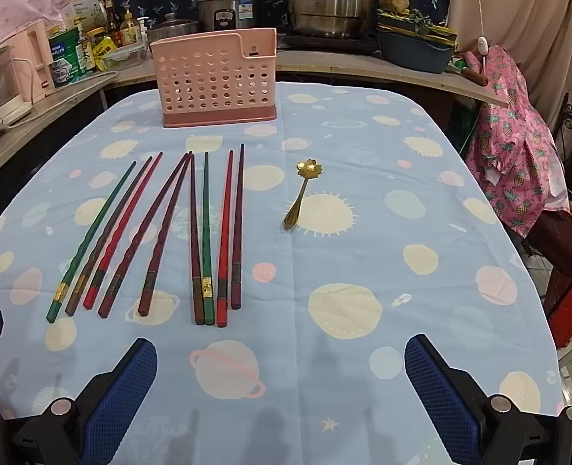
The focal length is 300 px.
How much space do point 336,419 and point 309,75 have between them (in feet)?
2.31

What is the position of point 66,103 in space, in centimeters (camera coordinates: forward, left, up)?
(49.7, 47.3, 29.3)

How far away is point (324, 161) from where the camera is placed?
1.211 feet

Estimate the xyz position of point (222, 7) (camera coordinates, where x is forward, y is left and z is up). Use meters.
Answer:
(0.783, 0.201, 0.737)

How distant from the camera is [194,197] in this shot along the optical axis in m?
0.31

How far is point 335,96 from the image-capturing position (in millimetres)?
561

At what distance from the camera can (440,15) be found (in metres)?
0.82

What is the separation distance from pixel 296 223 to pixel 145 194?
6.95 inches

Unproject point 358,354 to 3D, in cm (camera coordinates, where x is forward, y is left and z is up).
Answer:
(19.4, -5.0, -8.3)

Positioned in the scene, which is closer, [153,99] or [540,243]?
[153,99]

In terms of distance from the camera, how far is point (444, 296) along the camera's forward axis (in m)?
0.23

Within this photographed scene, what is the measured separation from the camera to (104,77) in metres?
0.64

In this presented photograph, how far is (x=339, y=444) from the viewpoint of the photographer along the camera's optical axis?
0.15m

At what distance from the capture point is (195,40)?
359mm

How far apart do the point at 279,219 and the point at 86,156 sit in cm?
34.5

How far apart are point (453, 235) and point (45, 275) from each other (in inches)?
16.41

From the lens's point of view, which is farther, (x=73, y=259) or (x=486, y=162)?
(x=486, y=162)

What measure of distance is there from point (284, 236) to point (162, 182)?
0.17m

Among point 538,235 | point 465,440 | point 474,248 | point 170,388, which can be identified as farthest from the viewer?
point 538,235

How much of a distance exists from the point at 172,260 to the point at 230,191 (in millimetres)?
101

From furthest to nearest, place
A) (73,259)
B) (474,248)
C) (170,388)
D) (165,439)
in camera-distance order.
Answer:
(474,248) > (73,259) > (170,388) > (165,439)

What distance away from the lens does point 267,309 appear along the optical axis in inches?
8.67

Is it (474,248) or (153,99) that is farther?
(153,99)
